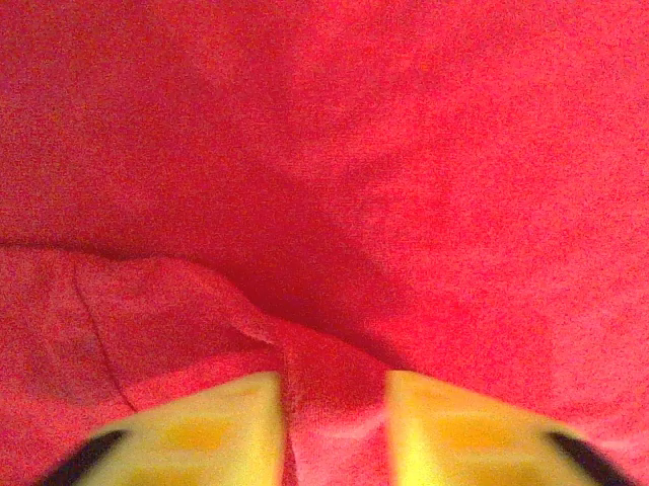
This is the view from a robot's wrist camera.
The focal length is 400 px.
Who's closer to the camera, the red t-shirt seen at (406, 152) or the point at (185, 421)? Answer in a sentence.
Of the two, the red t-shirt seen at (406, 152) and the point at (185, 421), the one nearest the camera is the point at (185, 421).

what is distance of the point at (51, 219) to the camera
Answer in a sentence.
The point at (51, 219) lies at roughly 8.8 cm from the camera.

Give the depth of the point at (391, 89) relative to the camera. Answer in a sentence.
The camera is separated from the point at (391, 89) by 8.9 cm.

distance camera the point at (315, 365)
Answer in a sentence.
In camera coordinates, the point at (315, 365) has a depth of 9.8 cm.

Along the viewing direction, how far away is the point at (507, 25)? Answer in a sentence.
The camera depth at the point at (507, 25) is 9.0 cm.

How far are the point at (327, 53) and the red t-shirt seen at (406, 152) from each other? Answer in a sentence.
From the point at (327, 53) to the red t-shirt seen at (406, 152) it is 2.8 cm.

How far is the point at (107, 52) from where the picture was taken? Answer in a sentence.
The point at (107, 52) sits 7.8 cm from the camera.

